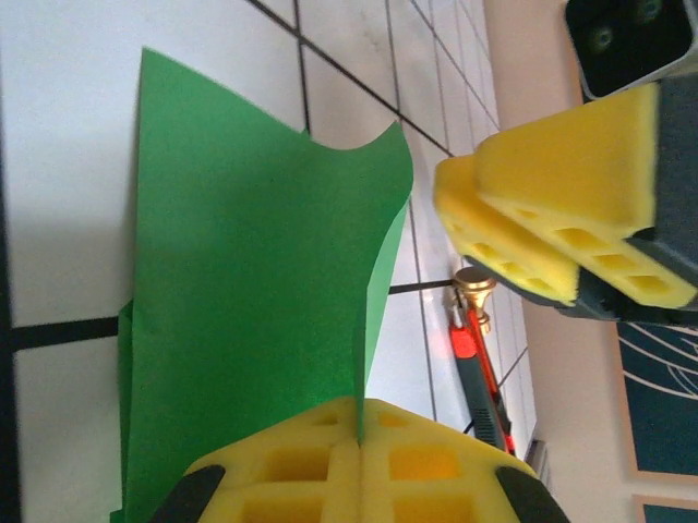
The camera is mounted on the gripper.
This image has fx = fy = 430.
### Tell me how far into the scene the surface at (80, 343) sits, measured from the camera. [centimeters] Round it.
About 8 centimeters

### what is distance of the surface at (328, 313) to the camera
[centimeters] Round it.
About 11 centimeters

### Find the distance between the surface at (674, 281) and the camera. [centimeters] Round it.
About 10 centimeters

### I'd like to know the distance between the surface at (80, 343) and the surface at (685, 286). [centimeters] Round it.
About 13 centimeters

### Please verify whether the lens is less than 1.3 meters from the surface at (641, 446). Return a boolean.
True

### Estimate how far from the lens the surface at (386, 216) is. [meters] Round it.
About 0.13 meters

